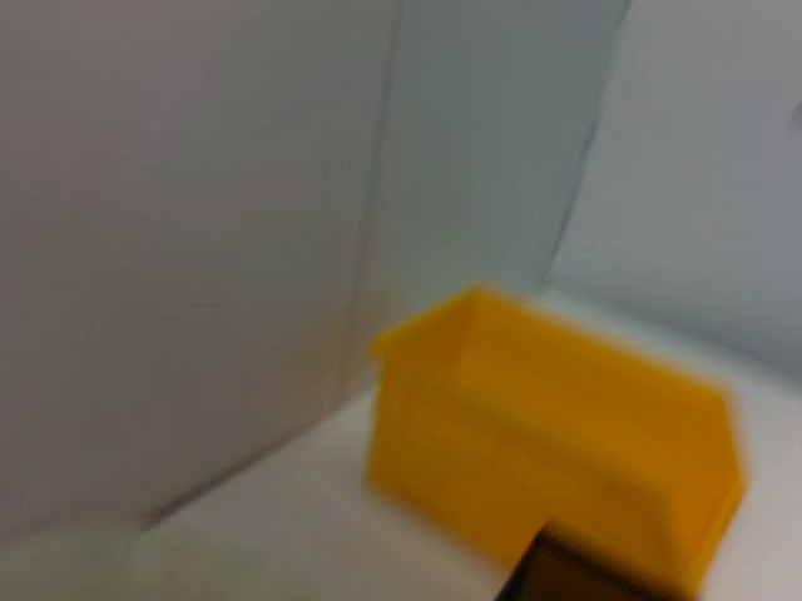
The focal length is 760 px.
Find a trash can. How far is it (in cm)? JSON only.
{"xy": [552, 456], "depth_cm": 42.8}
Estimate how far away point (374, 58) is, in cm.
47.0
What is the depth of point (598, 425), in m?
0.546
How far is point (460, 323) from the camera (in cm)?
57.0
